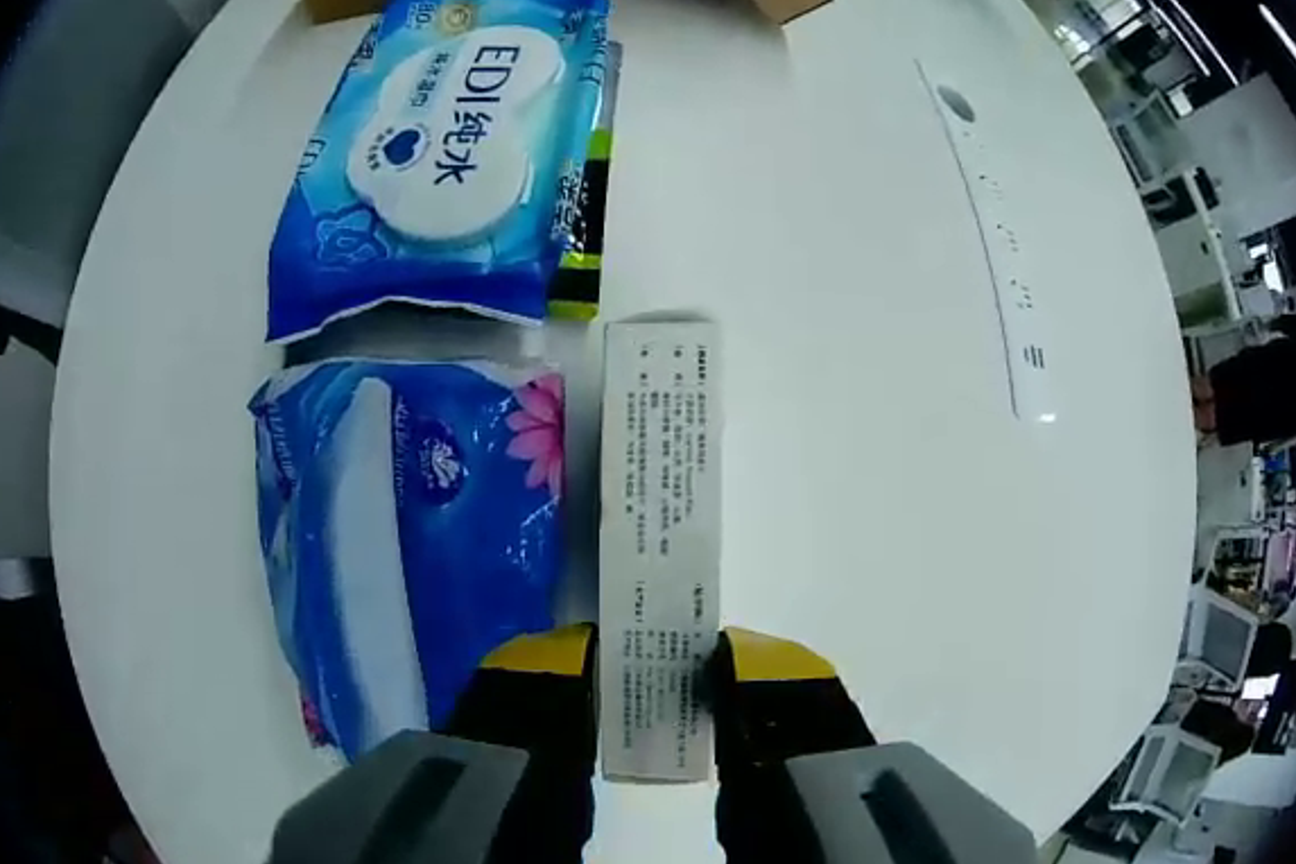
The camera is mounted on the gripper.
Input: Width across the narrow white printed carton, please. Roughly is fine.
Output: Around 1in.
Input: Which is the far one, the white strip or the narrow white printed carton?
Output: The white strip.
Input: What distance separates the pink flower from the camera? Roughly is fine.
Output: Around 4in.
